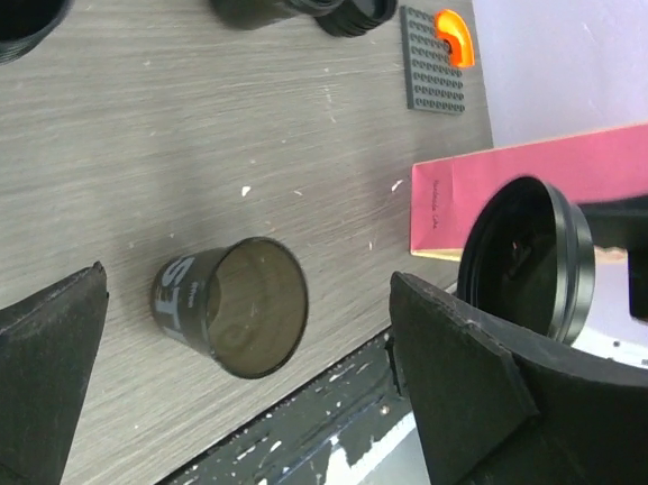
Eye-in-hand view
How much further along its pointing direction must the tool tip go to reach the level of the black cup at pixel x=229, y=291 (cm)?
11.6 centimetres
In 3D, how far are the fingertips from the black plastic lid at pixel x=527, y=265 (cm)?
14.1 centimetres
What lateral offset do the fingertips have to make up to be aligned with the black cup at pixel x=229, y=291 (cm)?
Left 1.7 centimetres
